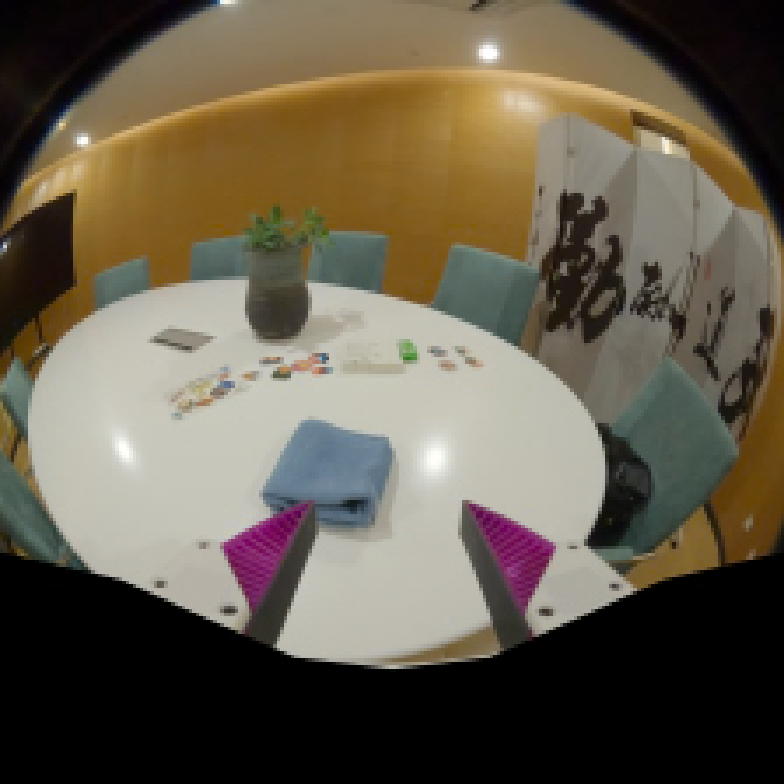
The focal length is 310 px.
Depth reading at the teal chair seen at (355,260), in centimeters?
About 165.7 centimeters.
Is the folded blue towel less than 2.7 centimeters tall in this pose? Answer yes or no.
No.
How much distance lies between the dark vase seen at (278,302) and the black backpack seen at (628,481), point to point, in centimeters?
About 108.0 centimeters.
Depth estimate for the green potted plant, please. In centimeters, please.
About 77.5 centimeters.
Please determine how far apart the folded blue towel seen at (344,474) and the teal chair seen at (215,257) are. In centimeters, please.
About 184.6 centimeters.
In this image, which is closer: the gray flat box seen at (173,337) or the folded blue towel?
The folded blue towel.
